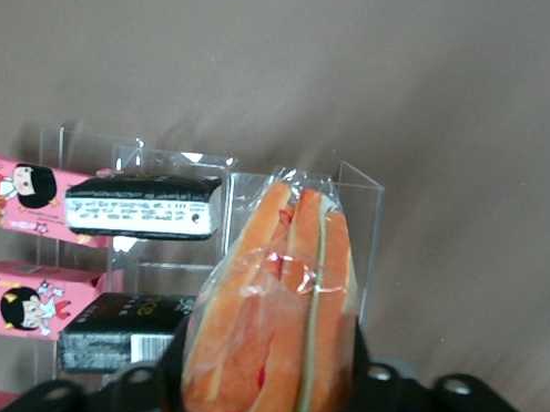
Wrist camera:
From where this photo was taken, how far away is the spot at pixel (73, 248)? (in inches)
14.9 inches.
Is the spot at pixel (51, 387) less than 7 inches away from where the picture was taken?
Yes.
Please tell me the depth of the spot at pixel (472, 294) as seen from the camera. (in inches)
14.4 inches.
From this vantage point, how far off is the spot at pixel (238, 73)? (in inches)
13.6 inches.
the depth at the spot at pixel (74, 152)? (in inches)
14.4 inches.
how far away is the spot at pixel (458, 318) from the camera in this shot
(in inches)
14.6 inches.
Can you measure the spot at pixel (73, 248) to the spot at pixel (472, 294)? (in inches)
13.7 inches.
